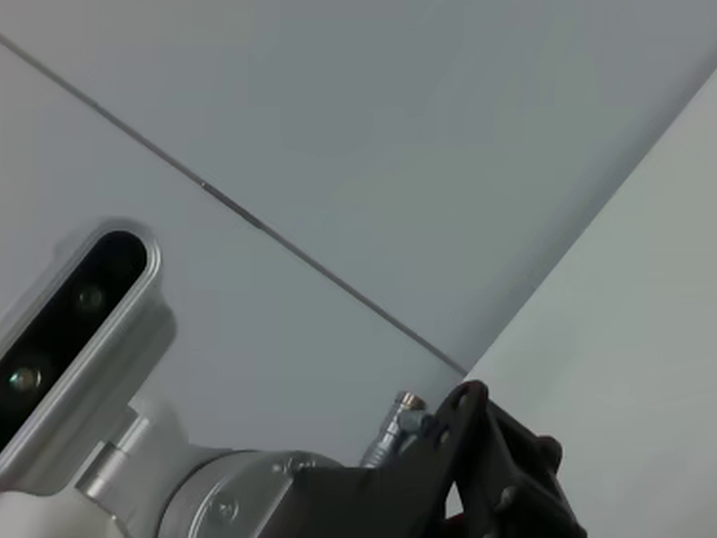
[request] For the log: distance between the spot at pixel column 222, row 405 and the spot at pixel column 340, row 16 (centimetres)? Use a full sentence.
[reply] A string stretched from the spot at pixel column 222, row 405 to the spot at pixel column 340, row 16 would measure 25.0 centimetres.
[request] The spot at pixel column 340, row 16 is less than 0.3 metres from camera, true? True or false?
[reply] False.
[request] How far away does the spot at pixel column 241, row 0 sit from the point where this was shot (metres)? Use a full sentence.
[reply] From the lens, the spot at pixel column 241, row 0 is about 0.651 metres away.
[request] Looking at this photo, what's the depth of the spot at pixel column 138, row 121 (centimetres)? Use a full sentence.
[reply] The spot at pixel column 138, row 121 has a depth from the camera of 66.0 centimetres.
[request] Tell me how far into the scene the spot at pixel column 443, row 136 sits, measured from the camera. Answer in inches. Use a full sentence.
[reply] In camera coordinates, the spot at pixel column 443, row 136 has a depth of 27.8 inches.
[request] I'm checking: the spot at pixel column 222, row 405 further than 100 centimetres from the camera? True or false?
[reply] False.
